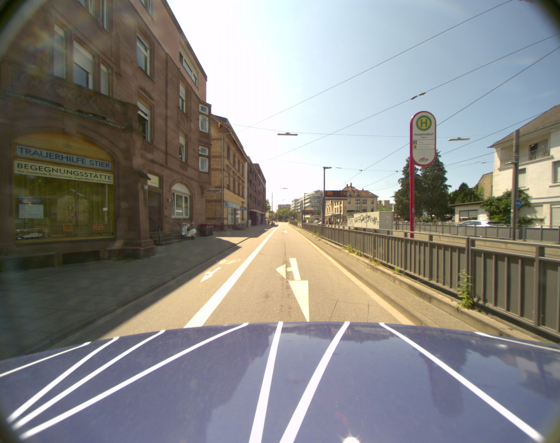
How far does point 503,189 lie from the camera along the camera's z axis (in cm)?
2219

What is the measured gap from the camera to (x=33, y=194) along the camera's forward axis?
18.9ft

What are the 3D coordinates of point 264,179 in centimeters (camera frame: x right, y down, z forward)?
(-601, -1590, 7086)

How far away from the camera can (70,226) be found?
6.48m

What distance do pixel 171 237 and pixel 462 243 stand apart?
58.8 feet

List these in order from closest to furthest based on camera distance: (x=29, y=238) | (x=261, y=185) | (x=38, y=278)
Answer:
(x=38, y=278) → (x=29, y=238) → (x=261, y=185)

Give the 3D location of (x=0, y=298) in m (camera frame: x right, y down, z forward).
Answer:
(-5.52, 1.46, 3.87)

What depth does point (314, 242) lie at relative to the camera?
12970 millimetres

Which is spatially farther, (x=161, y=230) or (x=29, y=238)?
(x=161, y=230)

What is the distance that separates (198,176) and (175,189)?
11.0ft

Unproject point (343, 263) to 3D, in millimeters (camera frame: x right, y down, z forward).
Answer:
(2122, 1360, 6700)

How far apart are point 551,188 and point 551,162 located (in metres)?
2.39

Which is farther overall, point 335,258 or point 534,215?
point 534,215

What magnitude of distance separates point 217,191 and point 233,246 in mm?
13758

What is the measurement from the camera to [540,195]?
62.1 ft

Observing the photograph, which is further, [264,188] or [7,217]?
[264,188]

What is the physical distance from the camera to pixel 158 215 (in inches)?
455

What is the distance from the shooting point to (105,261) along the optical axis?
644cm

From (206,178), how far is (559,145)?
3161 cm

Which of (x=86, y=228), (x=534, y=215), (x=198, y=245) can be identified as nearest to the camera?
(x=86, y=228)

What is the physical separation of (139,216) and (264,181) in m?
65.3

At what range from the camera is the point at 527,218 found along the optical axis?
20007 millimetres

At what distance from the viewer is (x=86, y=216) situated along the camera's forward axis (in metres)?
6.73
